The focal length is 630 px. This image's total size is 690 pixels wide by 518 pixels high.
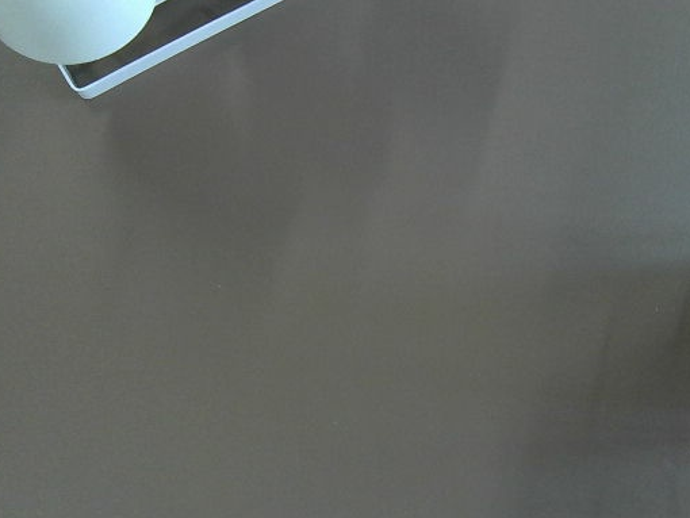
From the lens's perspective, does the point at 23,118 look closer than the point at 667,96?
Yes

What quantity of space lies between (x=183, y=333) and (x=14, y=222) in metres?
0.108

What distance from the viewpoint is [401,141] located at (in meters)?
0.367

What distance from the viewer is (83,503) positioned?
0.339 metres

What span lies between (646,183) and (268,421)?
0.266 metres

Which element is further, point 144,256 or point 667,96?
point 667,96

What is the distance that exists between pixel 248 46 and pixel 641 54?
0.243 metres

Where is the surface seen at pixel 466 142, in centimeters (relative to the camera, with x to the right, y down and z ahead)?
(7.2, -6.9, 37.0)

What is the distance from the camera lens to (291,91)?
0.363 m

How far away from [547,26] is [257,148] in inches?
7.60

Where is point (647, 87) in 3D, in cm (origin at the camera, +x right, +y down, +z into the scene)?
(18.9, -10.7, 38.2)

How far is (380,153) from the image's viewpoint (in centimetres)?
36.5

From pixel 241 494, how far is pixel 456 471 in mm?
120

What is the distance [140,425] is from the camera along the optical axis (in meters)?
0.344

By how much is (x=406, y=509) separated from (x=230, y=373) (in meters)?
0.124

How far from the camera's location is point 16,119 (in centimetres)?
34.9

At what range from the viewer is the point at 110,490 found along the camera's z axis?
34.0 cm

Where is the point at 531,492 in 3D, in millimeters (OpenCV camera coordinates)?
(107, 134, 360)

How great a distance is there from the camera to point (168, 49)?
1.150 ft

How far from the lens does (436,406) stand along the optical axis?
1.177ft
